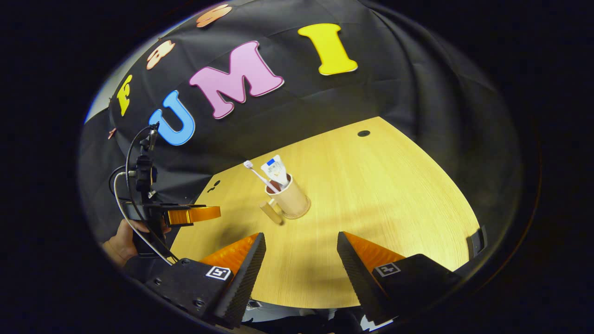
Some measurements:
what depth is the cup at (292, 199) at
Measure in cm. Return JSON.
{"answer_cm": 33.2}

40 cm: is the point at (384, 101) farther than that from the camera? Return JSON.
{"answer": true}

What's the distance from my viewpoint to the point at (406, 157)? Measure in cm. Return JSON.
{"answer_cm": 32.9}

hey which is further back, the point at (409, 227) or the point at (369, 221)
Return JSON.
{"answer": "point at (369, 221)"}

